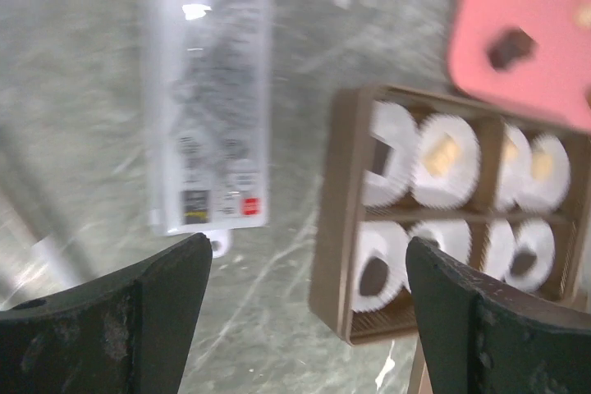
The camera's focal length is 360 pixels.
distance camera to the pink tray at (579, 61) (inches) = 17.1
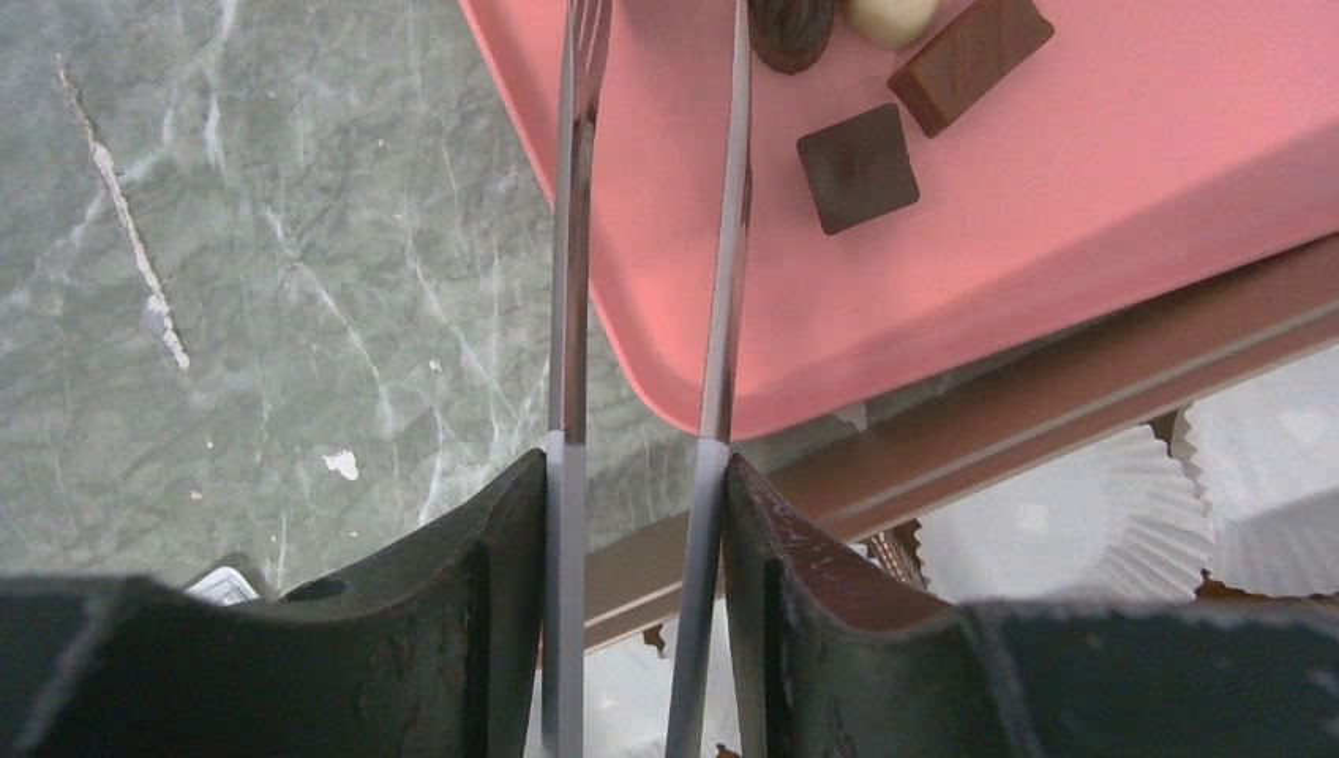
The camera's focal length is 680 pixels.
distance camera to the brown bar at (1001, 30) (inches) = 6.8
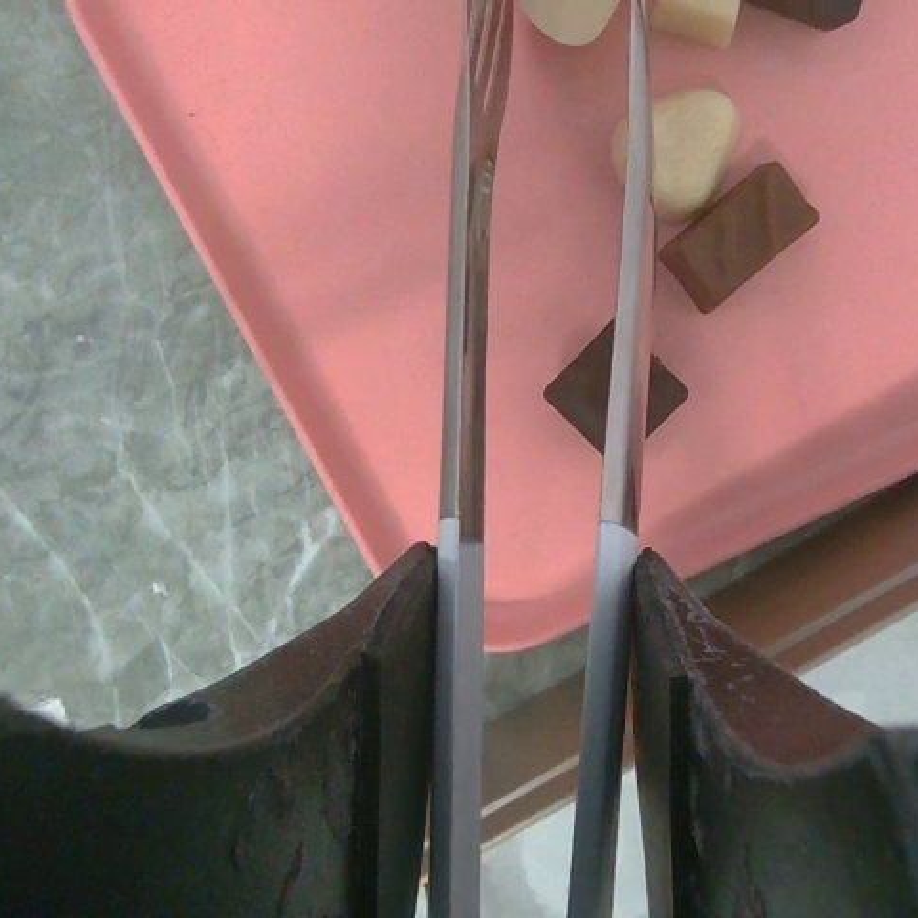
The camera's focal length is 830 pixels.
distance camera to the brown box at (901, 555) (inches) = 7.5
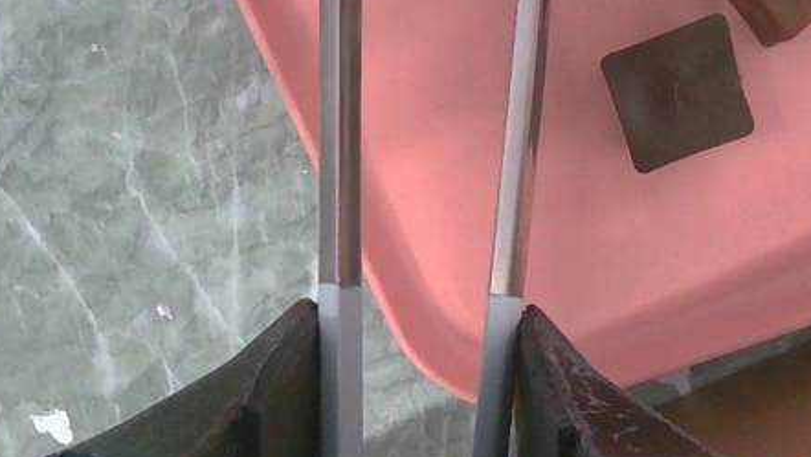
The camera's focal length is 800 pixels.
distance camera to the dark square chocolate at (672, 76) (inches) = 6.6
